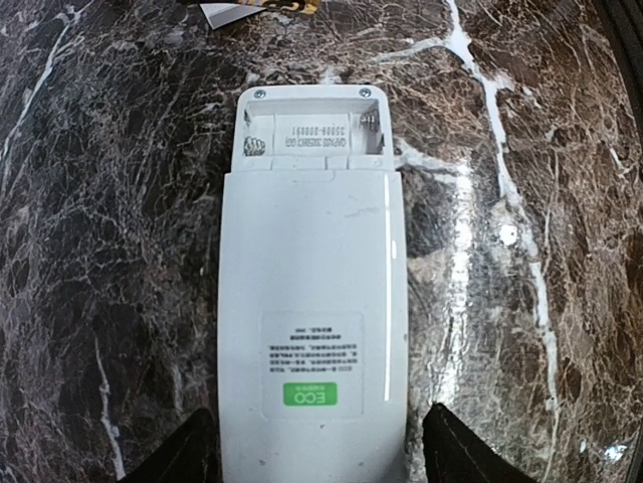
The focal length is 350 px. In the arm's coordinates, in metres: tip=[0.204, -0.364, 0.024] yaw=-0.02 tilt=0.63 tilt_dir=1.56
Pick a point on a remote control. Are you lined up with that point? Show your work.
Remote control: at (311, 292)
Spot straight below the gripper: (321, 425)
Gap right in the image ≈ -0.003 m
Gap up in the image ≈ 0.040 m
Image right, in the arm's axes = (cos(yaw), sin(yaw)) = (cos(-0.02), sin(-0.02)) = (1.000, -0.020)
Image up, in the arm's axes = (-sin(yaw), cos(yaw)) = (0.020, 1.000)
Move = gap right × image right + gap up × image up = -0.003 × (1.000, -0.020) + 0.040 × (0.020, 1.000) = (-0.002, 0.040) m
New position = tip + move = (0.204, -0.364) + (-0.002, 0.040) = (0.202, -0.324) m
Distance to move = √((-0.002)² + 0.040²) = 0.040 m
Lined up (within 0.02 m)? 0.040 ≥ 0.02, so no
